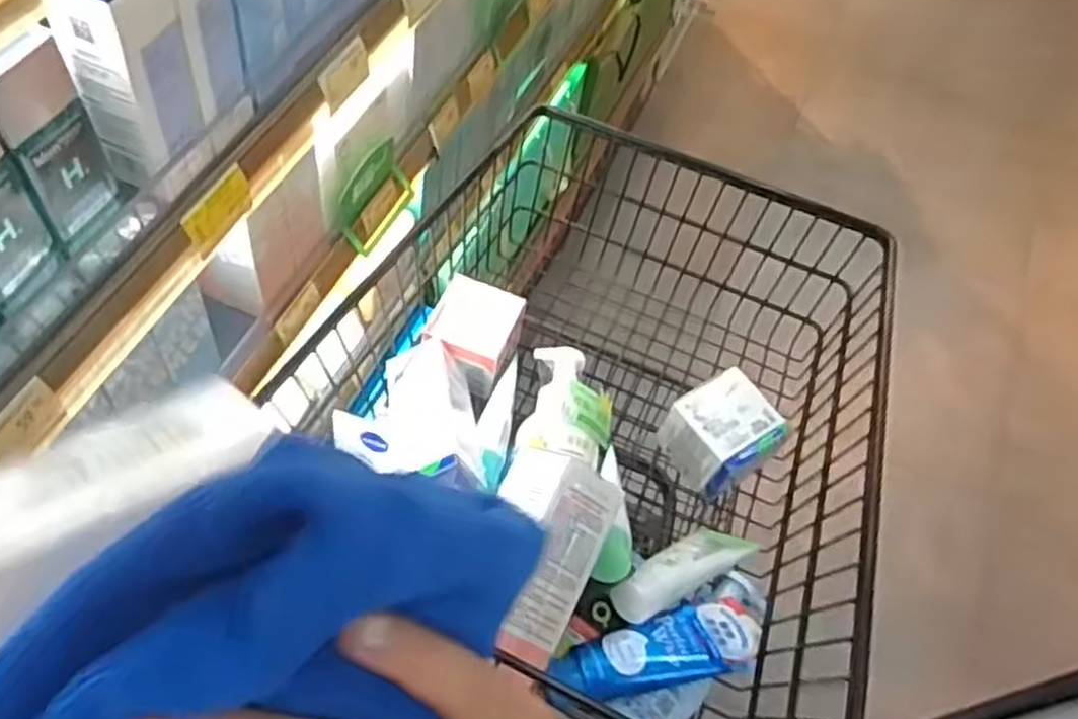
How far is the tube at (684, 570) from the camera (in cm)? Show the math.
Endpoints: (618, 616), (739, 537)
Physical span ~ 12.3 cm
Apparent span = sqrt((739 - 618)**2 + (616 - 537)**2) = 145 px
Focal length ~ 800 px
Distance from the camera = focal length * physical span / apparent span = 800 * 12.3 / 145 = 67.9 cm
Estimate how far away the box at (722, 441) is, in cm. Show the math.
Endpoints: (672, 466), (764, 394)
Physical span ~ 11.0 cm
Apparent span = sqrt((764 - 672)**2 + (466 - 394)**2) = 117 px
Distance from the camera = focal length * physical span / apparent span = 800 * 11.0 / 117 = 75.2 cm
